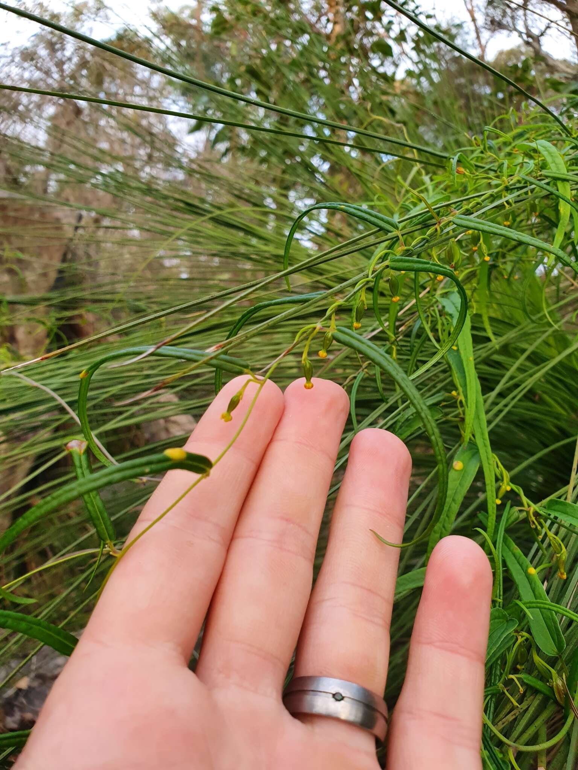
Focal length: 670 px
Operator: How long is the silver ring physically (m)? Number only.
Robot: 0.024
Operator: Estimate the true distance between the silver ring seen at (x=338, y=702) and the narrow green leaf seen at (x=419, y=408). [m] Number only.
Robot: 0.071
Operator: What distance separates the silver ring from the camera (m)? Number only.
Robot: 0.152
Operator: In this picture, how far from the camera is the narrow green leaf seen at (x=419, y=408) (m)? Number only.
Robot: 0.132
